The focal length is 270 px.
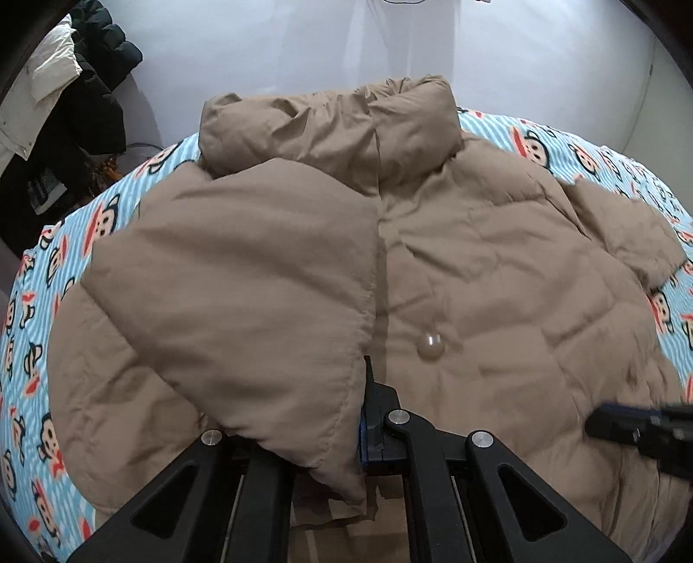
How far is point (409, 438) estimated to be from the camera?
61mm

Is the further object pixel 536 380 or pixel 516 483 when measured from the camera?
pixel 536 380

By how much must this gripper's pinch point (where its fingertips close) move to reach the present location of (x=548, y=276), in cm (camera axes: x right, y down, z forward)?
(13.5, -4.6, 1.0)

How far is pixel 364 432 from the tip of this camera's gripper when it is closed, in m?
0.063

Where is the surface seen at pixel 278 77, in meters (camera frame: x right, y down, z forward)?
(-0.243, -0.749, 0.665)

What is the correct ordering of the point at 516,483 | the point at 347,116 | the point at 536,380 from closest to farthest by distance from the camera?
the point at 516,483 < the point at 536,380 < the point at 347,116

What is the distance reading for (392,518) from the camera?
8.5 cm

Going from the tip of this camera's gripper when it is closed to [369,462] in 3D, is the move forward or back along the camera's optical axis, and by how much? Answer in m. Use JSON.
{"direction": "back", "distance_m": 0.072}

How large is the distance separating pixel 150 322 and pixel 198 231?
27 mm

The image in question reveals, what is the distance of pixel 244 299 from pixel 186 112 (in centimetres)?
104.5

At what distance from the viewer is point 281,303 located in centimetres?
7.0

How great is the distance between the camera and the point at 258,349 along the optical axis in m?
0.061

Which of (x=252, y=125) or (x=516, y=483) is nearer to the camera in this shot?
(x=516, y=483)

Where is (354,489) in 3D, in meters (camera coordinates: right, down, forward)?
(0.002, 0.061, 0.066)

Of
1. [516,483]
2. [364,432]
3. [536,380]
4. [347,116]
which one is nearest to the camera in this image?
[516,483]

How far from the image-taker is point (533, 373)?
0.115 meters

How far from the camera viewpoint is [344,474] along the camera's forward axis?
0.061 metres

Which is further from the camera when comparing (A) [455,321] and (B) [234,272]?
(A) [455,321]

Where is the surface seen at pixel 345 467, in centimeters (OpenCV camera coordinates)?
(-0.1, 4.8, 6.2)

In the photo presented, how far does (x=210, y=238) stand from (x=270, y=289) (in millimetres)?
22

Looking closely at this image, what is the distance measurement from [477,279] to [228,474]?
0.509ft

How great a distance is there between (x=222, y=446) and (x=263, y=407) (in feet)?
0.066

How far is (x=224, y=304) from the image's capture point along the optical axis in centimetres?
6.0

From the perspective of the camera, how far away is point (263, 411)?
0.056m

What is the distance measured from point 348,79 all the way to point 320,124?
0.886 m

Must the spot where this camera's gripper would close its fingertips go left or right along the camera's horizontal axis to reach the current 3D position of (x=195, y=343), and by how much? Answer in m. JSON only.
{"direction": "left", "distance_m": 0.035}

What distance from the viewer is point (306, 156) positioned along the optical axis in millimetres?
149
